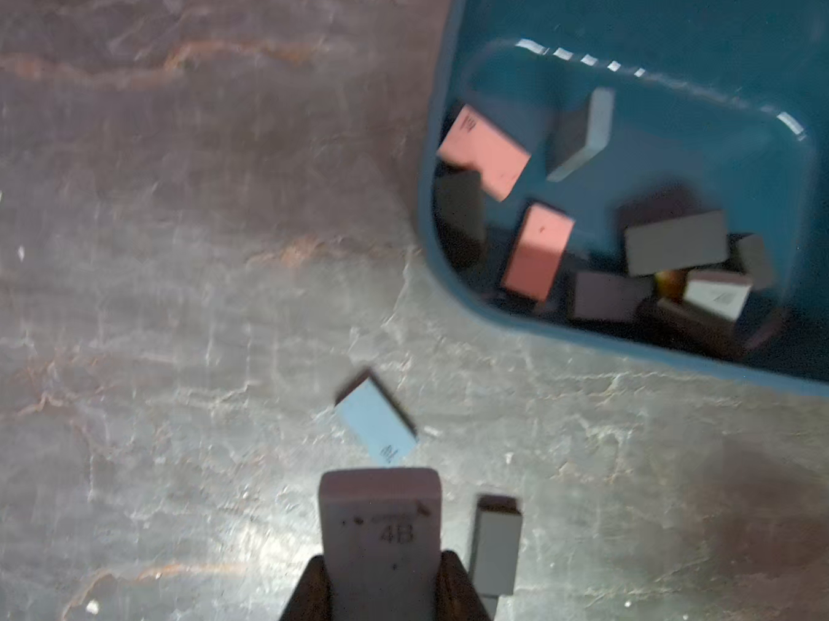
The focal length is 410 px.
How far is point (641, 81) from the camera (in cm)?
23.2
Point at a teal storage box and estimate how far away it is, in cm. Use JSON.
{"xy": [791, 87], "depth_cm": 22.3}
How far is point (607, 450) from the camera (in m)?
0.245
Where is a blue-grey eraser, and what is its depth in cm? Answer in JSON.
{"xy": [369, 414], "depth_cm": 22.4}
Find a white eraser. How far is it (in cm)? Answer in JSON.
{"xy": [377, 506], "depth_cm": 8.3}
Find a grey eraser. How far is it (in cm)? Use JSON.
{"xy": [689, 240], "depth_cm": 21.1}
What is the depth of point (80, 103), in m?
0.217
